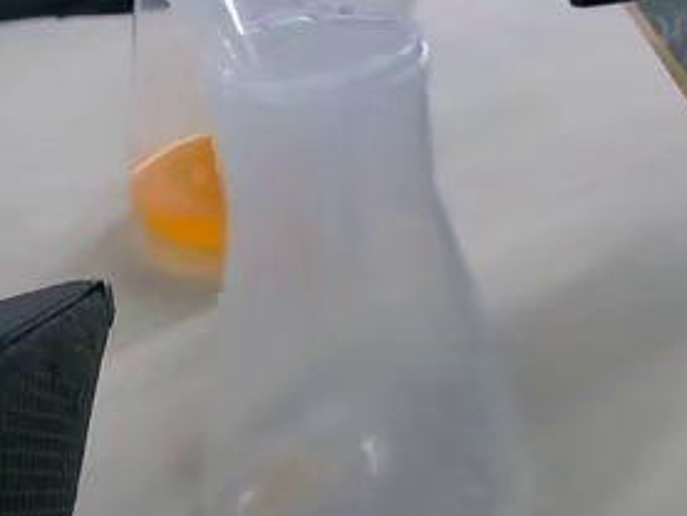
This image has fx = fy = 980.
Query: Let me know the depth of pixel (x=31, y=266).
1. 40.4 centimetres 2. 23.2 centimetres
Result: 1
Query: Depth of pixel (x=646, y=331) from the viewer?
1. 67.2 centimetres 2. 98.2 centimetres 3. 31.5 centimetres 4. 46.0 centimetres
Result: 3
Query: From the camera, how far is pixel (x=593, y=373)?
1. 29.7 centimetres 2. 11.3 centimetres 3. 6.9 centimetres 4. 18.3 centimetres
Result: 1
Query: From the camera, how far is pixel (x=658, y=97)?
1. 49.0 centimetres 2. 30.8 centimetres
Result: 1
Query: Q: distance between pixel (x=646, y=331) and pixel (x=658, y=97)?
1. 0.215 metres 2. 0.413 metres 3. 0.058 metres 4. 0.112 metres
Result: 1
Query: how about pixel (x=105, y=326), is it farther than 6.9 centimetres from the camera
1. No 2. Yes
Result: 2
